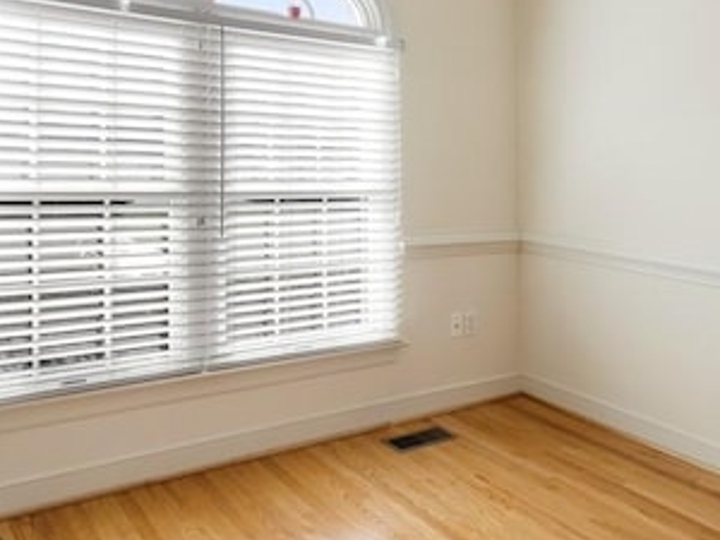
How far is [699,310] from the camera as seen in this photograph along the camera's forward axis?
3169mm

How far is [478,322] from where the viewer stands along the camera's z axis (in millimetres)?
3785

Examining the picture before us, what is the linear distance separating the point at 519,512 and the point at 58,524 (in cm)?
168

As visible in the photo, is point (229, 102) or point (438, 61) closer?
point (229, 102)

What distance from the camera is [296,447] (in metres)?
3.15

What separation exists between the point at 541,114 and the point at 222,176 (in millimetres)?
1870

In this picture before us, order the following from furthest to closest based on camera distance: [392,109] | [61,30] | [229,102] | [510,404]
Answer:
1. [510,404]
2. [392,109]
3. [229,102]
4. [61,30]

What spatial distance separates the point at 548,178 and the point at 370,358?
1.37 metres

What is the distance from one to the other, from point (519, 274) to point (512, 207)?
383mm

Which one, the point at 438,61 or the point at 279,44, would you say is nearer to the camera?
the point at 279,44

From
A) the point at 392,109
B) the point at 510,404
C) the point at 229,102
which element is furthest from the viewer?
the point at 510,404

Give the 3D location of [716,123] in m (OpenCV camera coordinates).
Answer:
(1.52, -0.65, 2.99)

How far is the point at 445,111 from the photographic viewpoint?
346 centimetres

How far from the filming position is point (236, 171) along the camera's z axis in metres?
2.80

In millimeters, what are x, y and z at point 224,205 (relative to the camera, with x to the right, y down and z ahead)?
(-579, -280, 2787)

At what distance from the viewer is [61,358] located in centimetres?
249

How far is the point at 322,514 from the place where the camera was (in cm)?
263

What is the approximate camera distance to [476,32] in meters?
3.52

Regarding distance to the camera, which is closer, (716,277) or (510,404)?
(716,277)

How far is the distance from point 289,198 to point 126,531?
56.7 inches

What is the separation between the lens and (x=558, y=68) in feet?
11.7

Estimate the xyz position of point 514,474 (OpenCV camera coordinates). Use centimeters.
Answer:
(63, 83, 304)

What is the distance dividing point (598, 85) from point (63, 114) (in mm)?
2547
